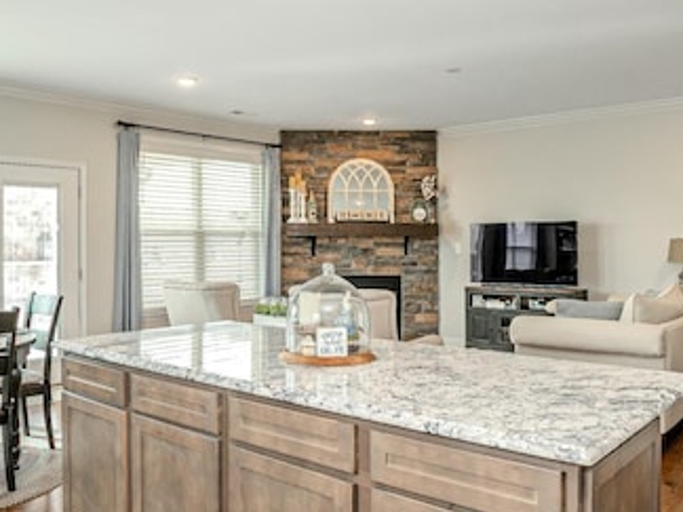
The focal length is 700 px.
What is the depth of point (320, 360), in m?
2.396
